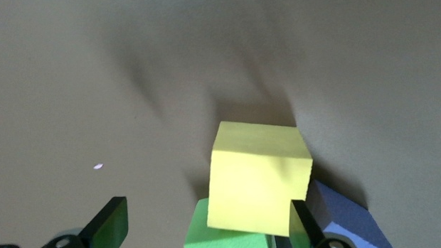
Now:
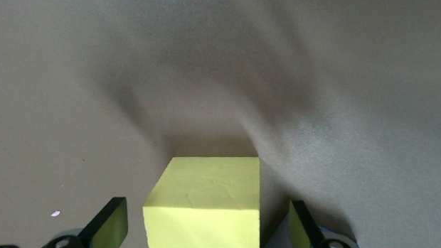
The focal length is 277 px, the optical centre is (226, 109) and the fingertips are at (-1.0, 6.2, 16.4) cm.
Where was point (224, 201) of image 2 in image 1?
[281, 152]
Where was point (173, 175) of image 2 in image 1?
[229, 133]
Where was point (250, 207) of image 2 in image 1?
[304, 157]
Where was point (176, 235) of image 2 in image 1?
[237, 178]
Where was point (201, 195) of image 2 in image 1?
[260, 147]
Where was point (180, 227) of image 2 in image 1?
[242, 170]
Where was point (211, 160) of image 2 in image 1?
[257, 126]
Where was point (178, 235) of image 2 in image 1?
[239, 178]
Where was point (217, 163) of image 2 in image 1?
[262, 128]
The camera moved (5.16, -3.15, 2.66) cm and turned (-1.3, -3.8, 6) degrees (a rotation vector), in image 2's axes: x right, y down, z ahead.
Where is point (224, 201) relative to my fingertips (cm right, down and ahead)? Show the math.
In image 1: (281, 152)
Lens distortion: small
With the camera's turn undone = (281, 152) rotated by (1.3, 3.8, -6) degrees = (304, 139)
Disparity in x = 304 − 224 = 80 px
Pixels from centre = 304 − 226 = 78 px
Depth = (focal length × move right − pixels from centre × move ahead) / disparity = (277 × 5.16 − 78 × 2.66) / 80 = (1429.32 − 207.48) / 80 = 1221.84 / 80 = 15.3 cm
Right of the camera = (x − centre x) × depth / focal length = (224 − 226) × 15.3 / 277 = -0.1 cm
Down from the camera = (y − centre y) × depth / focal length = (201 − 109) × 15.3 / 277 = 5.1 cm
Offset = (right, down, depth) − fingertips = (-0.1, 5.1, 15.3) − (-1.0, 6.2, 16.4) = (0.9, -1.1, -1.1) cm
Between the fingers? maybe
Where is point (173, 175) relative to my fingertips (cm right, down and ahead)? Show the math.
In image 1: (229, 133)
Lens distortion: small
With the camera's turn undone = (229, 133) rotated by (1.3, 3.8, -6) degrees = (250, 125)
Disparity in x = 250 − 173 = 77 px
Pixels from centre = 250 − 226 = 24 px
Depth = (focal length × move right − pixels from centre × move ahead) / disparity = (277 × 5.16 − 24 × 2.66) / 77 = (1429.32 − 63.84) / 77 = 1365.48 / 77 = 17.7 cm
Right of the camera = (x − centre x) × depth / focal length = (173 − 226) × 17.7 / 277 = -3.4 cm
Down from the camera = (y − centre y) × depth / focal length = (175 − 109) × 17.7 / 277 = 4.2 cm
Offset = (right, down, depth) − fingertips = (-3.4, 4.2, 17.7) − (-1.0, 6.2, 16.4) = (-2.4, -2.0, 1.3) cm
Between the fingers? no
